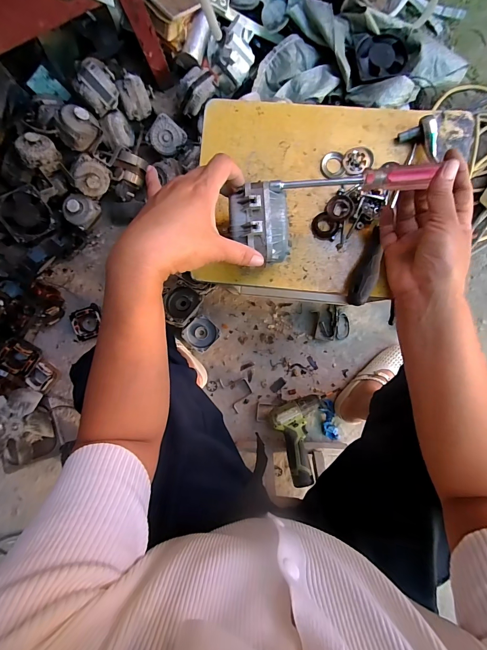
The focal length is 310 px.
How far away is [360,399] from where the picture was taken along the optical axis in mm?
743

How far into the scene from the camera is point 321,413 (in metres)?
0.835

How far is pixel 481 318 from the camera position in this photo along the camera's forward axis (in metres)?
0.836

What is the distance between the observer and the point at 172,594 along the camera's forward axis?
0.211 m

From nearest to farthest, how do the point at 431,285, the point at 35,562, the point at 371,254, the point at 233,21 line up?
the point at 35,562, the point at 431,285, the point at 371,254, the point at 233,21

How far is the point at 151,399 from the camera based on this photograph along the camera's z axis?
30.7cm

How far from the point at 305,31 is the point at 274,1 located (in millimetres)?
96

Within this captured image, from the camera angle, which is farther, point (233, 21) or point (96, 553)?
point (233, 21)

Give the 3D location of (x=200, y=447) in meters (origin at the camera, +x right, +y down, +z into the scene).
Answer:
(-0.057, 0.165, 0.422)

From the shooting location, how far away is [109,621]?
0.575ft

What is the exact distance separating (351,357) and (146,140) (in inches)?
30.21

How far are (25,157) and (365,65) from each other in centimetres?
81.1

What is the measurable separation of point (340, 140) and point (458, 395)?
328mm

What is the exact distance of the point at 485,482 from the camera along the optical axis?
0.285 m

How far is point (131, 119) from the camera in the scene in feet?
2.543

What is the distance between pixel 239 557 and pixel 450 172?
387 millimetres

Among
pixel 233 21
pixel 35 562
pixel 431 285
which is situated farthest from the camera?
pixel 233 21

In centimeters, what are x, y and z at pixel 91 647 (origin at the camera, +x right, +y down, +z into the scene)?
(-7.8, 16.6, 16.1)

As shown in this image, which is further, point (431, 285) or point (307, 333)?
point (307, 333)

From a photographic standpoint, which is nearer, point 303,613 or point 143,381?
point 303,613

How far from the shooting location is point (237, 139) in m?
0.408

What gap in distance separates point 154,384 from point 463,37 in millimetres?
1223

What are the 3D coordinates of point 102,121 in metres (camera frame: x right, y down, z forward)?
(-0.337, -0.485, 0.749)
